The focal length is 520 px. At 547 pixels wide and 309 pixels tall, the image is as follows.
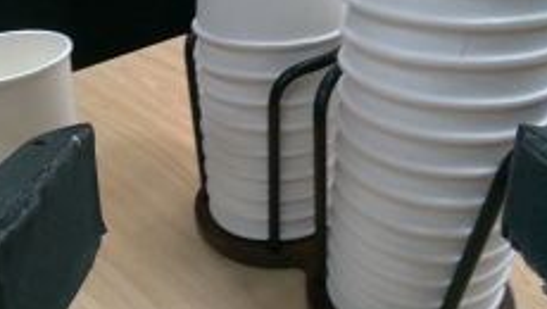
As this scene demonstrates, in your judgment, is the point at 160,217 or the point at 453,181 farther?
the point at 160,217

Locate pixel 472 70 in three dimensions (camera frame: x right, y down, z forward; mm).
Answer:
(66, -28, 174)

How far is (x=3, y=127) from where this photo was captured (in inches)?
12.00

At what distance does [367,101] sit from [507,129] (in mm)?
50

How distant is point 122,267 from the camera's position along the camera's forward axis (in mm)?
315

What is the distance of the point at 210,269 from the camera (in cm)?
31.3

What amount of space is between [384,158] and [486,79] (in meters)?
0.048

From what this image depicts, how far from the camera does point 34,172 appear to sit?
0.075 metres

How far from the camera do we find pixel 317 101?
0.234 meters

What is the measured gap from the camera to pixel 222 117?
27.9 centimetres

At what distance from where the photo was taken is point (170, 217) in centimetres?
35.3

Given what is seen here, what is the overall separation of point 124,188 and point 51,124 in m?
0.080

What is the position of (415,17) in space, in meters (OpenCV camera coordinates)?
(0.047, -0.046, 0.171)

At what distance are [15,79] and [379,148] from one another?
21.2cm

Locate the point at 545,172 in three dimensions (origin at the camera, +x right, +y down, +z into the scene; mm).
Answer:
(45, 3, 86)

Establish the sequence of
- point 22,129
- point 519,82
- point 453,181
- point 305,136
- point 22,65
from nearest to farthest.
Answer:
1. point 519,82
2. point 453,181
3. point 305,136
4. point 22,129
5. point 22,65

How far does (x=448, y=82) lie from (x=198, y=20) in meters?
0.144

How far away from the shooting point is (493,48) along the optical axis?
0.169 metres

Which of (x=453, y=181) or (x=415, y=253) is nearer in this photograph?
(x=453, y=181)

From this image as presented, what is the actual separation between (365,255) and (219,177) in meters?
0.104

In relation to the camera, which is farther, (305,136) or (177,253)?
(177,253)

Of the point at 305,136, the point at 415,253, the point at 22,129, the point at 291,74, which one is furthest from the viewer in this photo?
the point at 22,129

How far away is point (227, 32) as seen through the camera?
0.829 ft
